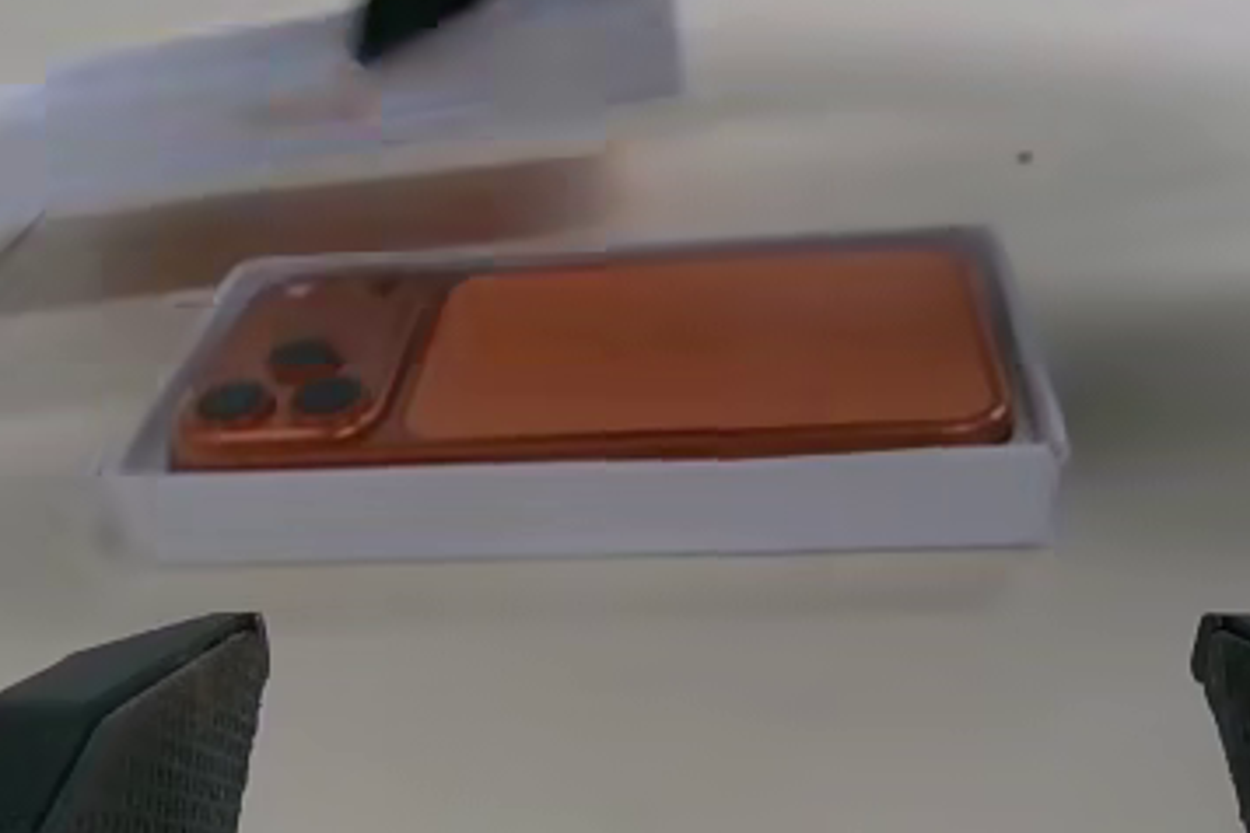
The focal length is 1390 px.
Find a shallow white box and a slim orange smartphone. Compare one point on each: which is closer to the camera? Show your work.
Shallow white box: pixel (961, 495), depth ≈ 23.9 cm
Slim orange smartphone: pixel (740, 348), depth ≈ 27.0 cm
Compare the depths: 23.9 < 27.0
Answer: shallow white box
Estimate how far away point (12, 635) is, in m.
0.250
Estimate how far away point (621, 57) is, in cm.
32.0
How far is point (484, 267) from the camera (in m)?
0.307
